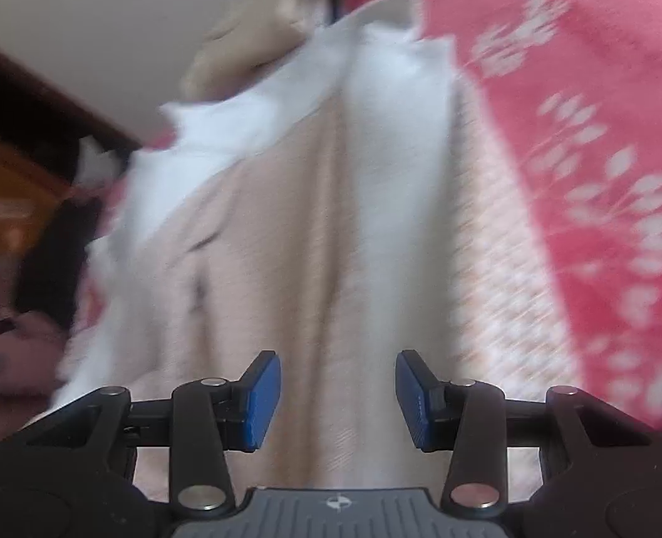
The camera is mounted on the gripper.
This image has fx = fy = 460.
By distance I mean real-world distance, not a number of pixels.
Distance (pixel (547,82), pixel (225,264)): 0.325 m
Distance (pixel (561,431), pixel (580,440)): 0.005 m
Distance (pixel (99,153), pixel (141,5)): 0.633 m
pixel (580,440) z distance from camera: 0.067 m
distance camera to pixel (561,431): 0.072 m
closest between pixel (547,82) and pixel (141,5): pixel (547,82)
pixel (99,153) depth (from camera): 1.280 m
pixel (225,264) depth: 0.444 m
